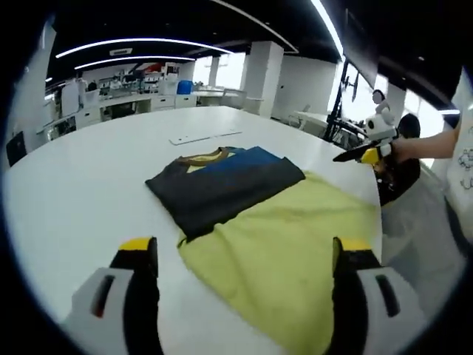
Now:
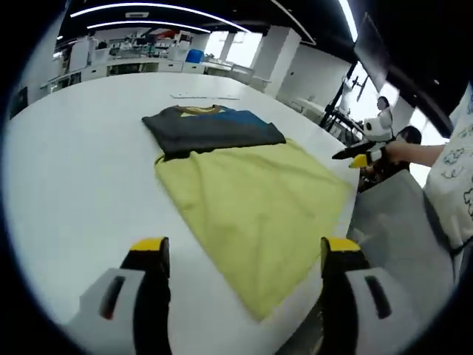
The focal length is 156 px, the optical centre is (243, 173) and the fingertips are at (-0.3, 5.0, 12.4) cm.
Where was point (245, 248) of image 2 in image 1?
[297, 321]
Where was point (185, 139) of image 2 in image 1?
[202, 208]
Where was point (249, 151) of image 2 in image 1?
[272, 203]
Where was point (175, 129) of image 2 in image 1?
[187, 195]
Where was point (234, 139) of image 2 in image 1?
[254, 192]
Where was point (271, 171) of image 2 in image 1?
[299, 222]
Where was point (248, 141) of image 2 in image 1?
[269, 191]
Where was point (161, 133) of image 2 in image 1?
[173, 205]
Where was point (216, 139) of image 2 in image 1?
[235, 198]
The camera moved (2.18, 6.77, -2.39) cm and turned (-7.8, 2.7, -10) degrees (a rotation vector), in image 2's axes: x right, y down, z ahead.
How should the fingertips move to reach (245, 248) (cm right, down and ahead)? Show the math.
In image 1: (297, 321)
Lens distortion: too large to triangulate
Depth ~ 15.3 cm
Right of the camera ~ 0.3 cm
Down from the camera ~ 8.1 cm
Offset = (right, down, depth) - fingertips = (0.3, 8.1, 15.3) - (-0.3, 5.0, 12.4) = (0.6, 3.1, 2.9) cm
Would closing now pinch that exact spot? no
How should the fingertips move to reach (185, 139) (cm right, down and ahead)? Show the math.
In image 1: (202, 208)
Lens distortion: too large to triangulate
Depth ~ 25.4 cm
Right of the camera ~ -10.2 cm
Down from the camera ~ -6.0 cm
Offset = (right, down, depth) - fingertips = (-10.2, -6.0, 25.4) - (-0.3, 5.0, 12.4) = (-9.9, -11.0, 13.0) cm
Would closing now pinch that exact spot? no
